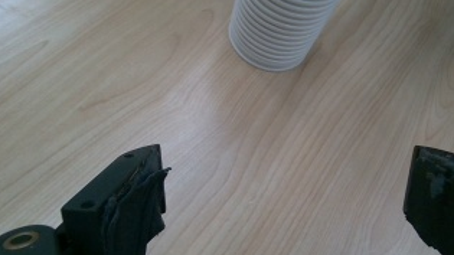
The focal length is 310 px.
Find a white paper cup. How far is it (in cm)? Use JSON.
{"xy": [281, 13], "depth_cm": 21.1}
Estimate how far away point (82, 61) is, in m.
0.227
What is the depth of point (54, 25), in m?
0.233
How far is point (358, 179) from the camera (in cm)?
24.4
